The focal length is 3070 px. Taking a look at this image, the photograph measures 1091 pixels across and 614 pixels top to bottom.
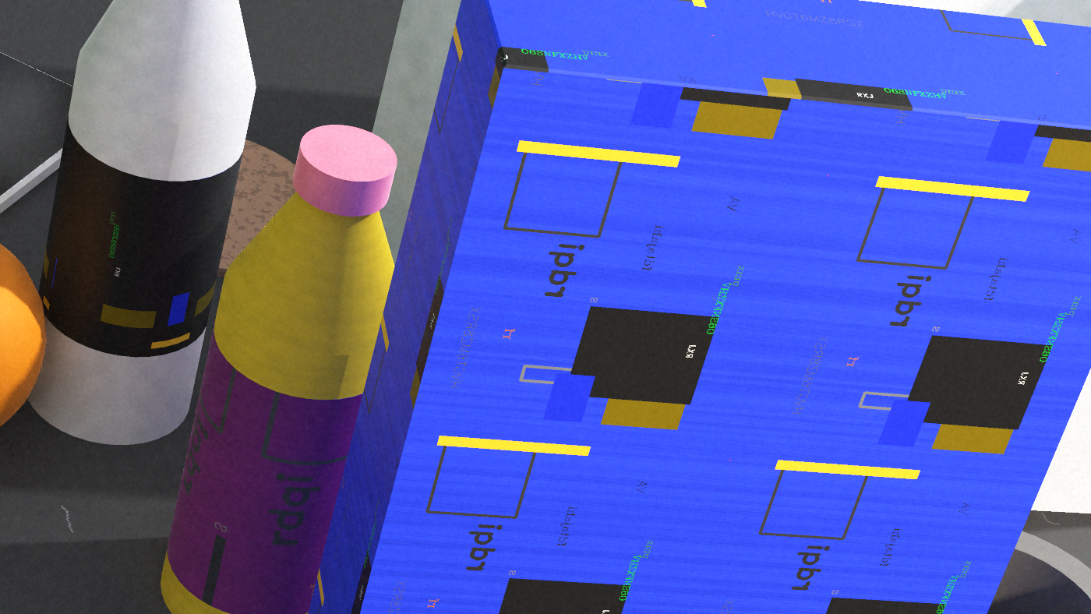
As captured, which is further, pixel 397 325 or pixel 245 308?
pixel 245 308

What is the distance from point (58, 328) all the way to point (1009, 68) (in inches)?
14.79

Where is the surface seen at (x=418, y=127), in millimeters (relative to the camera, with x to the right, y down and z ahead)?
(-49, -69, 1184)

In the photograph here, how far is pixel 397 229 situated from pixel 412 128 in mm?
41

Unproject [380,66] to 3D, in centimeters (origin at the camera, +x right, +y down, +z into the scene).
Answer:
(-7.1, -10.4, 132.8)

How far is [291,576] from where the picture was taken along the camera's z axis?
1000mm

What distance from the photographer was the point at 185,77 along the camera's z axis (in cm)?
100.2

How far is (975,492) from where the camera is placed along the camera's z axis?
906 millimetres

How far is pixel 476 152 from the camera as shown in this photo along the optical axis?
2.644 ft

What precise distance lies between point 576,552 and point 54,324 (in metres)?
0.26

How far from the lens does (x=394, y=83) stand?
1227 millimetres

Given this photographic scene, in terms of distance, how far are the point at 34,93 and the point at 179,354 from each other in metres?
0.21

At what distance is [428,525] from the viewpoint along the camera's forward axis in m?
0.88

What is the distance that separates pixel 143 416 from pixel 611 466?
26.1 centimetres

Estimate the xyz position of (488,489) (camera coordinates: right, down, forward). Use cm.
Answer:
(-1.6, 5.2, 87.4)

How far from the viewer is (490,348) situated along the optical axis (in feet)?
2.76

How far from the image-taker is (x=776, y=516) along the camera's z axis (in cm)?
89.9

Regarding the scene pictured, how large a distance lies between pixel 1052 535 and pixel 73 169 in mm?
400

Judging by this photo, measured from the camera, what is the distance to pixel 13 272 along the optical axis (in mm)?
1039

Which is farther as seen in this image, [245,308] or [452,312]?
[245,308]
